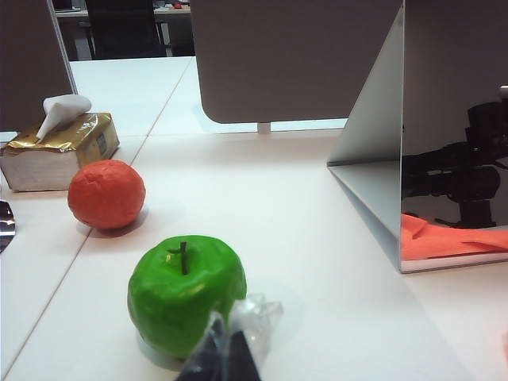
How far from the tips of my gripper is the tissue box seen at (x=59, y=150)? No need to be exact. I'd put it at 42 cm.
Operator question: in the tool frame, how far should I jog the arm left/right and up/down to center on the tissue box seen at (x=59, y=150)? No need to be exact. You'd move 24 cm left and 9 cm down.
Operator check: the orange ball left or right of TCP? For the orange ball, it's left.
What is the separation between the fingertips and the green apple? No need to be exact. About 13 cm.
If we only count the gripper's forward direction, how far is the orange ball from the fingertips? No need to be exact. Roughly 24 cm.
